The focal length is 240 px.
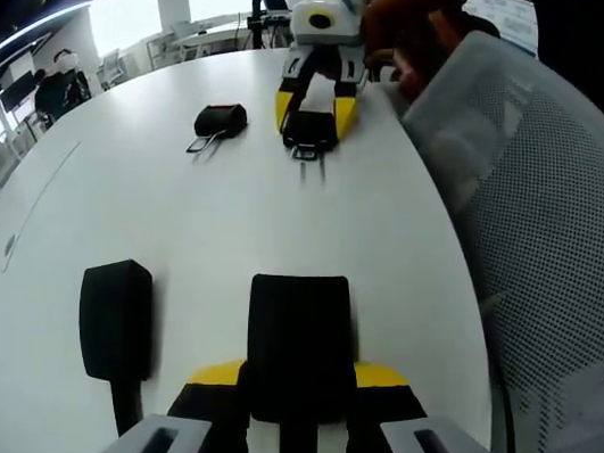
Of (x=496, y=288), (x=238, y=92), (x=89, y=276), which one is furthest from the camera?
(x=238, y=92)

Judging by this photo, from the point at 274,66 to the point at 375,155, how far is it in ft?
1.109

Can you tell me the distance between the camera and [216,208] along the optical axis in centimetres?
17.5

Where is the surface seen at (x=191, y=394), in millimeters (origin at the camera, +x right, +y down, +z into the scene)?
(-39, 59, 64)

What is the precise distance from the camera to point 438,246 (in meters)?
0.162

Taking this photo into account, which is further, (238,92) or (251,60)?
(251,60)

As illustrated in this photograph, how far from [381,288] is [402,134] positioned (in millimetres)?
194

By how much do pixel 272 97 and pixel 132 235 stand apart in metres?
0.248

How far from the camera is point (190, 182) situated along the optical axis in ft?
0.632

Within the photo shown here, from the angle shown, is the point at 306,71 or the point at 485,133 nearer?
the point at 485,133

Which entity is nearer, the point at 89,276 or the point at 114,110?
the point at 89,276

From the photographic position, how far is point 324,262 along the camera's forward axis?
15.1 cm

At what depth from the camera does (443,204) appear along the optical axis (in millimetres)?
188

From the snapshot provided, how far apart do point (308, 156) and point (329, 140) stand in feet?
0.080

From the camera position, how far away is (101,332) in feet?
0.294

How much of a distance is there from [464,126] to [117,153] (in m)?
0.411

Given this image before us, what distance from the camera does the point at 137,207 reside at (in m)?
0.176

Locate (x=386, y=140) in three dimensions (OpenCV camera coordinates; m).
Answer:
(0.091, -0.094, 0.240)

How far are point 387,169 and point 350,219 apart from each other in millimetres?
75

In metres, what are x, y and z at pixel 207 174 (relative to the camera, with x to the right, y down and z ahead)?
(-0.083, -0.047, 0.198)

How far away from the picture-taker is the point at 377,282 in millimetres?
144

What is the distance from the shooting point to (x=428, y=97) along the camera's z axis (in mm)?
239

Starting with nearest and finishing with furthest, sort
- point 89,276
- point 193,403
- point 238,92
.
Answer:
point 193,403, point 89,276, point 238,92
